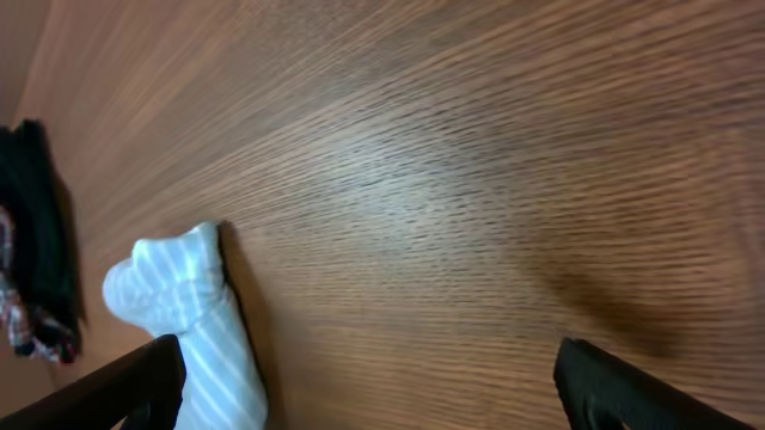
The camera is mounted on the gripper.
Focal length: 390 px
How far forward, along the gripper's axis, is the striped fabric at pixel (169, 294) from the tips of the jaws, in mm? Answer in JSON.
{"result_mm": 111}
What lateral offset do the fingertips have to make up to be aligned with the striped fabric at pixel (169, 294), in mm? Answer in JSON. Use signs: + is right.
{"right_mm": -122}
